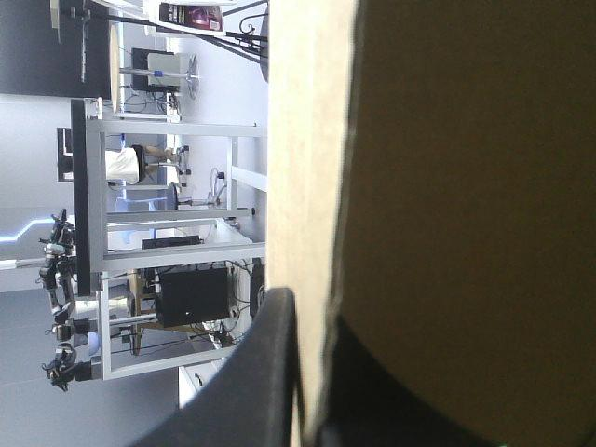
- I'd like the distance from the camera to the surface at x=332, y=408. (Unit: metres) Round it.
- approximately 0.07 metres
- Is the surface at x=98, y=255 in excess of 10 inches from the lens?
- yep
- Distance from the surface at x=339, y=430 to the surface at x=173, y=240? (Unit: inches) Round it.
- approximately 28 inches
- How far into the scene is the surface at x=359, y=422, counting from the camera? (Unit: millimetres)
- approximately 63 millimetres
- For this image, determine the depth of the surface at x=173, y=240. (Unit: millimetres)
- approximately 753 millimetres
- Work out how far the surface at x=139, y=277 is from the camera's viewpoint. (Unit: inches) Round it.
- approximately 28 inches
